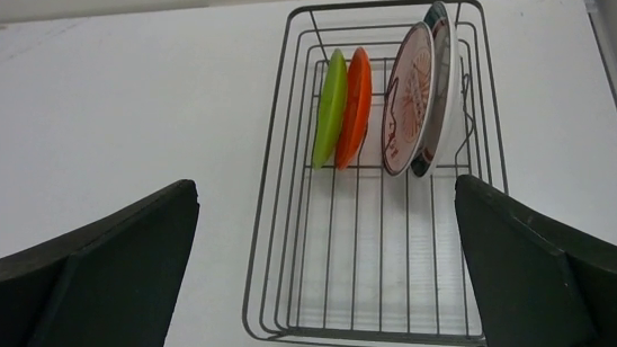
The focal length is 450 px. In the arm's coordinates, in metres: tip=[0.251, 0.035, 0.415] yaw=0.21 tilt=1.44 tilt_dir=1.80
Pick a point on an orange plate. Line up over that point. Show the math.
Orange plate: at (359, 69)
Spot straight below the gripper: (392, 338)
Error right in the image ≈ -0.009 m
Error up in the image ≈ 0.254 m
Image right, in the arm's axes = (cos(yaw), sin(yaw)) = (cos(0.21), sin(0.21)) = (0.978, 0.208)
Image up, in the arm's axes = (-sin(yaw), cos(yaw)) = (-0.208, 0.978)
Move = error right * image right + error up * image up = -0.009 * (0.978, 0.208) + 0.254 * (-0.208, 0.978) = (-0.062, 0.247) m
Goal = tip + move = (0.251, 0.035) + (-0.062, 0.247) = (0.189, 0.282) m
Length of the move = sqrt((-0.062)^2 + 0.247^2) = 0.255 m
Lined up already (within 0.02 m)? 0.255 >= 0.02, so no
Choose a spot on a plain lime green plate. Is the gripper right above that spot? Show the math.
Plain lime green plate: at (332, 103)
Spot straight below the gripper: (392, 338)
Error right in the image ≈ -0.040 m
Error up in the image ≈ 0.215 m
Image right, in the arm's axes = (cos(yaw), sin(yaw)) = (cos(0.21), sin(0.21)) = (0.978, 0.208)
Image up, in the arm's axes = (-sin(yaw), cos(yaw)) = (-0.208, 0.978)
Move = error right * image right + error up * image up = -0.040 * (0.978, 0.208) + 0.215 * (-0.208, 0.978) = (-0.084, 0.202) m
Goal = tip + move = (0.251, 0.035) + (-0.084, 0.202) = (0.167, 0.237) m
Length of the move = sqrt((-0.084)^2 + 0.202^2) = 0.219 m
Lined up (within 0.02 m)? 0.219 >= 0.02, so no
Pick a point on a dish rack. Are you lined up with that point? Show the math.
Dish rack: at (357, 265)
Spot straight below the gripper: (392, 338)
Error right in the image ≈ -0.036 m
Error up in the image ≈ 0.082 m
Image right, in the arm's axes = (cos(yaw), sin(yaw)) = (cos(0.21), sin(0.21)) = (0.978, 0.208)
Image up, in the arm's axes = (-sin(yaw), cos(yaw)) = (-0.208, 0.978)
Move = error right * image right + error up * image up = -0.036 * (0.978, 0.208) + 0.082 * (-0.208, 0.978) = (-0.052, 0.073) m
Goal = tip + move = (0.251, 0.035) + (-0.052, 0.073) = (0.199, 0.108) m
Length of the move = sqrt((-0.052)^2 + 0.073^2) = 0.090 m
Lined up (within 0.02 m)? 0.090 >= 0.02, so no
